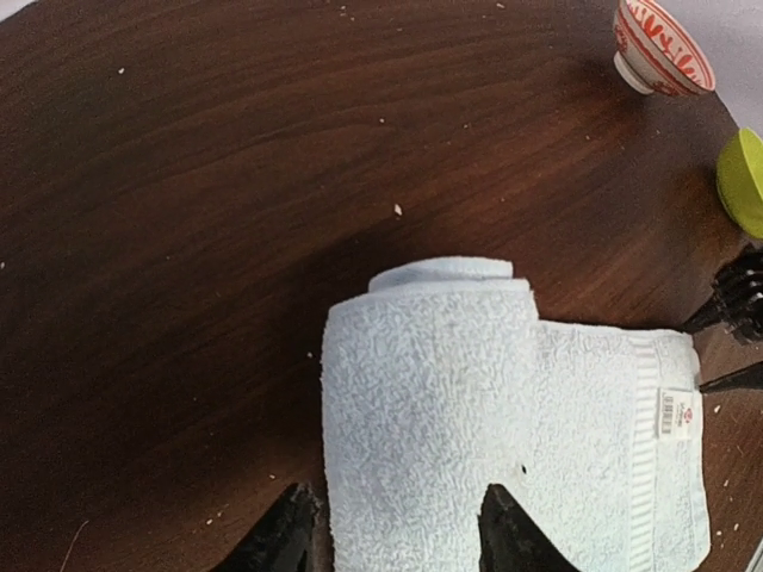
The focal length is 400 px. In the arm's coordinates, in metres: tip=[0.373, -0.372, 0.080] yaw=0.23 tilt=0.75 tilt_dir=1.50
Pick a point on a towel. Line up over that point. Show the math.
Towel: pixel (457, 393)
Going straight down, the gripper lands at: (370, 485)
Gap right in the image ~ 0.026 m
Gap up in the image ~ 0.031 m
Image right, in the arm's axes = (cos(yaw), sin(yaw)) = (cos(0.23), sin(0.23)) = (0.974, 0.228)
Image up, in the arm's axes = (-sin(yaw), cos(yaw)) = (-0.228, 0.974)
Move = gap right * image right + gap up * image up = 0.026 * (0.974, 0.228) + 0.031 * (-0.228, 0.974) = (0.018, 0.036) m
Goal = tip + move = (0.373, -0.372) + (0.018, 0.036) = (0.391, -0.336) m
Distance to move = sqrt(0.018**2 + 0.036**2) = 0.040 m
Lined up already (within 0.02 m)? 0.040 >= 0.02, so no
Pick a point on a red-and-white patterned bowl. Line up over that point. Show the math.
Red-and-white patterned bowl: pixel (658, 58)
Going straight down, the gripper lands at: (370, 485)
Gap right in the image ~ 0.211 m
Gap up in the image ~ 0.265 m
Image right, in the arm's axes = (cos(yaw), sin(yaw)) = (cos(0.23), sin(0.23)) = (0.974, 0.228)
Image up, in the arm's axes = (-sin(yaw), cos(yaw)) = (-0.228, 0.974)
Move = gap right * image right + gap up * image up = 0.211 * (0.974, 0.228) + 0.265 * (-0.228, 0.974) = (0.145, 0.306) m
Goal = tip + move = (0.373, -0.372) + (0.145, 0.306) = (0.518, -0.066) m
Distance to move = sqrt(0.145**2 + 0.306**2) = 0.339 m
Lined up already (within 0.02 m)? 0.339 >= 0.02, so no
